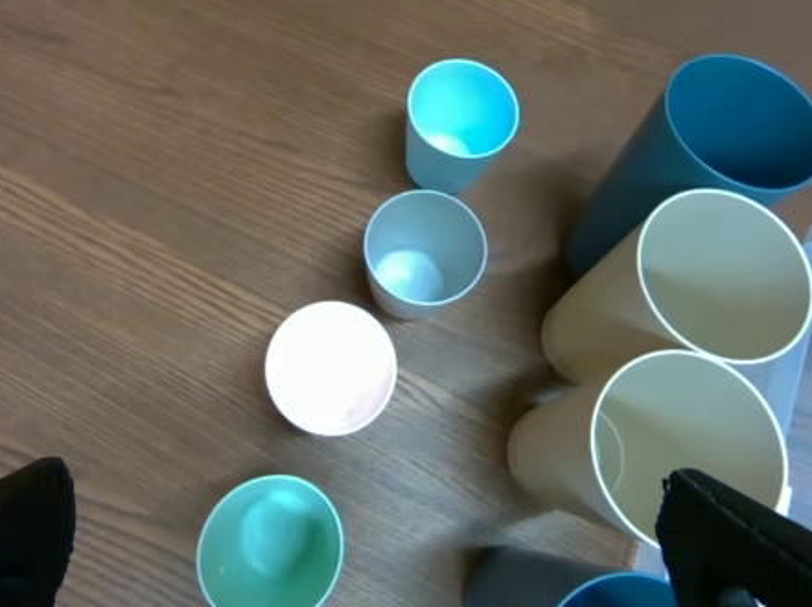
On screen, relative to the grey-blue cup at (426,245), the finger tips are lower.
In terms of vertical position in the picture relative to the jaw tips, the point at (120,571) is further down.
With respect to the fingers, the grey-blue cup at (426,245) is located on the right.
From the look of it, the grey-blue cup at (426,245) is 17.3 inches from the camera.
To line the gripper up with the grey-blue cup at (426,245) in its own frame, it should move 1.5 inches to the right and 3.9 inches down.
